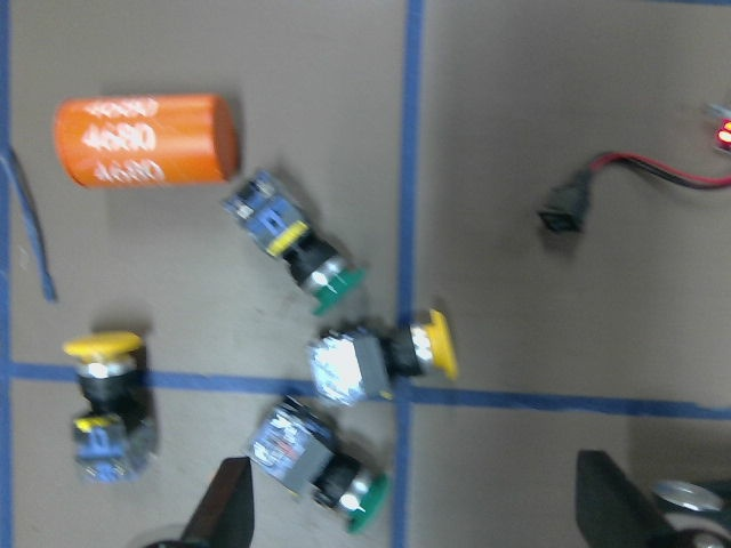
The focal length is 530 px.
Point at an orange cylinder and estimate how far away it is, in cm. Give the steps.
Location: (145, 139)
Opposite edges: (144, 97), (147, 186)
Size in the image = sqrt((147 - 144)^2 + (186 - 97)^2) = 89 px
Actual size ≈ 4.6 cm
Distance from the camera = focal length * actual size / size in the image = 530 * 4.6 / 89 = 27.4 cm
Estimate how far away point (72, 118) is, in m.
0.27
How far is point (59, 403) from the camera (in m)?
0.32
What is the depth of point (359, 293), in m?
0.31
